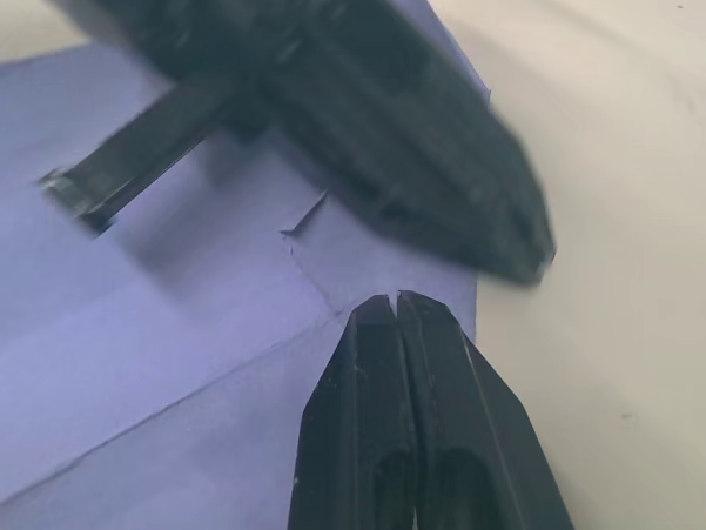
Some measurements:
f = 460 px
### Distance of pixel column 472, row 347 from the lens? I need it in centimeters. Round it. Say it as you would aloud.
seven centimetres

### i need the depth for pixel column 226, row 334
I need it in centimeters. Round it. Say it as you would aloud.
ten centimetres

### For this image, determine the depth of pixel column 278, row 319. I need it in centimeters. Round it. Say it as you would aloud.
ten centimetres

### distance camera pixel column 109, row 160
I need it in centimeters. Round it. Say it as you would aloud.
nine centimetres

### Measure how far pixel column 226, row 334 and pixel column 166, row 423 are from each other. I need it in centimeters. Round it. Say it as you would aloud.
two centimetres

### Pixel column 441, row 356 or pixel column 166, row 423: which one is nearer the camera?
pixel column 441, row 356

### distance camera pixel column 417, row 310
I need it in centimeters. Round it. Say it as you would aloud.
eight centimetres

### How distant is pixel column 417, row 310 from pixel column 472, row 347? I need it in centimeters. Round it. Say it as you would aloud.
one centimetre

